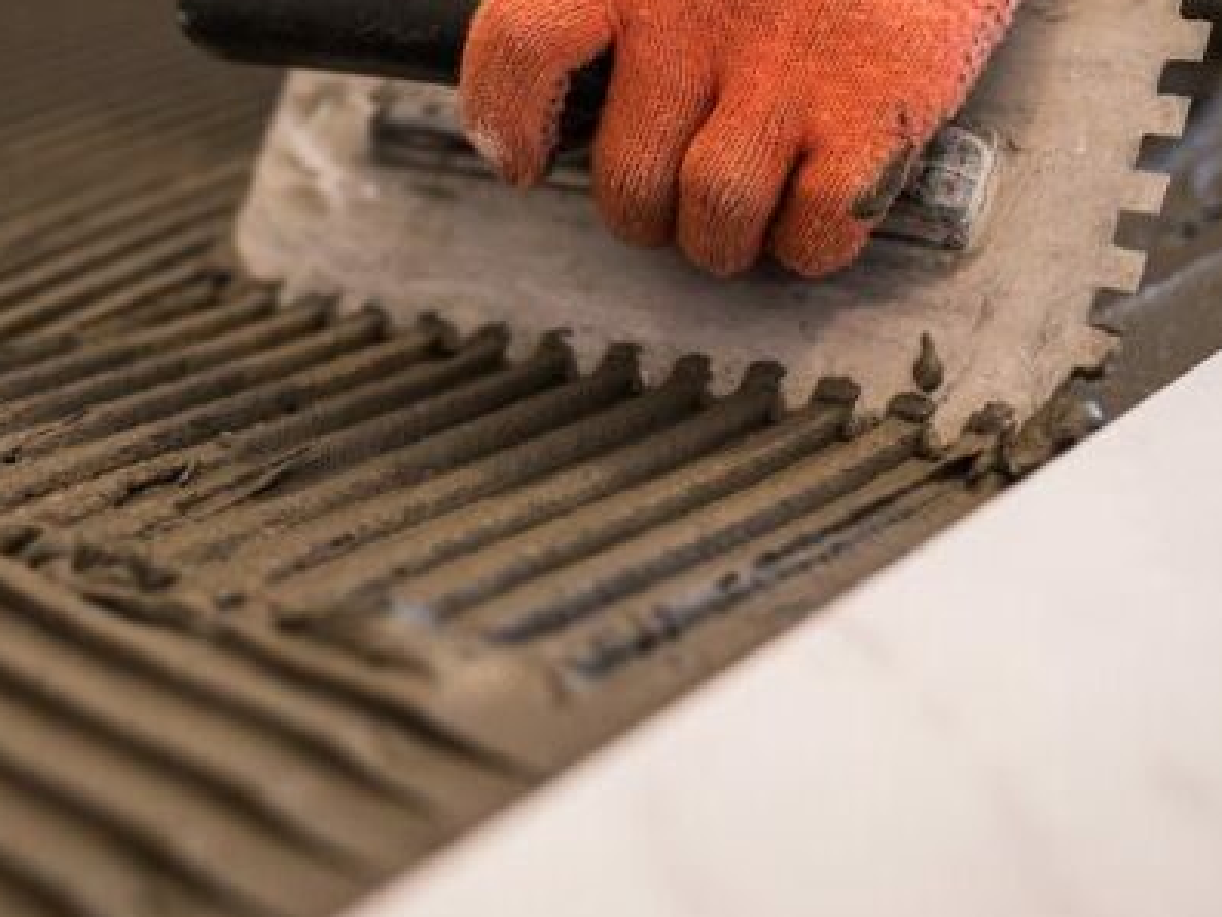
> How far off is the black trowel handle from whoever took this picture?
a: 207.4 centimetres
b: 58.3 centimetres
c: 110.0 centimetres
d: 30.9 centimetres
b: 58.3 centimetres
> Checking: how far is the notched trowel from my camera right now?
a: 88.2 centimetres
b: 61.9 centimetres
b: 61.9 centimetres
